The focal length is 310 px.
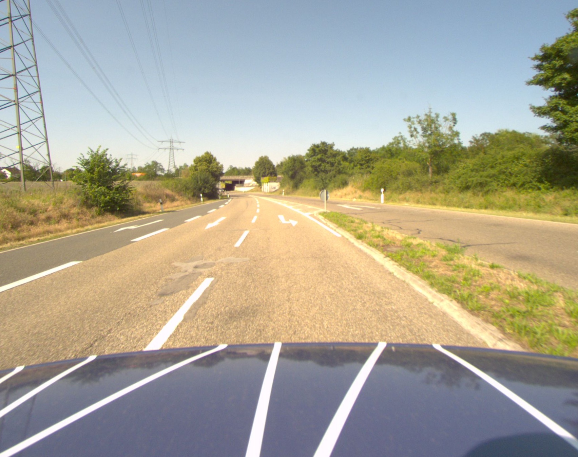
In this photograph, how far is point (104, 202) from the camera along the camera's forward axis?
1894 centimetres

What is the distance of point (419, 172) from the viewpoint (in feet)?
86.0

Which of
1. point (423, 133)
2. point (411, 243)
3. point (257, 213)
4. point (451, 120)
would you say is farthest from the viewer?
point (423, 133)

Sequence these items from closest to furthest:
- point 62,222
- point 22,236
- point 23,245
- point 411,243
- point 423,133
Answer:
1. point 411,243
2. point 23,245
3. point 22,236
4. point 62,222
5. point 423,133

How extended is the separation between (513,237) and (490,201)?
987cm

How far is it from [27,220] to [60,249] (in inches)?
258

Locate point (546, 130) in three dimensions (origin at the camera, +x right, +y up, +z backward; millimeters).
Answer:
(11040, 4247, -13260)

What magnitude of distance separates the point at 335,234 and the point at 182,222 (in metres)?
9.04

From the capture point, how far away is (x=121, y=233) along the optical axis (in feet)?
42.9

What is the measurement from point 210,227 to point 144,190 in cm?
2009

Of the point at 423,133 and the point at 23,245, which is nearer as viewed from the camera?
the point at 23,245

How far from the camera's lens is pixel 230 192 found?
62971 millimetres

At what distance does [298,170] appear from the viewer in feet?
214

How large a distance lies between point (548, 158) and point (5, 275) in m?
22.3

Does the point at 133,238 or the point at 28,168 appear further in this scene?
the point at 28,168

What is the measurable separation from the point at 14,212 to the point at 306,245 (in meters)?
14.0

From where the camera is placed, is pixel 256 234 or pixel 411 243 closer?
pixel 411 243

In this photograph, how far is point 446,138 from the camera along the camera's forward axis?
79.9 feet

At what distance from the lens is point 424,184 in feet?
86.7

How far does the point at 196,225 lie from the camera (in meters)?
15.0

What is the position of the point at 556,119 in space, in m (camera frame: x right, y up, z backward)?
(10.99, 4.52, -12.66)

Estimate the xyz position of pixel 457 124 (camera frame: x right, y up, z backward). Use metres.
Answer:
(12.07, 7.55, -21.93)

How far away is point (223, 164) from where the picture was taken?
185 ft
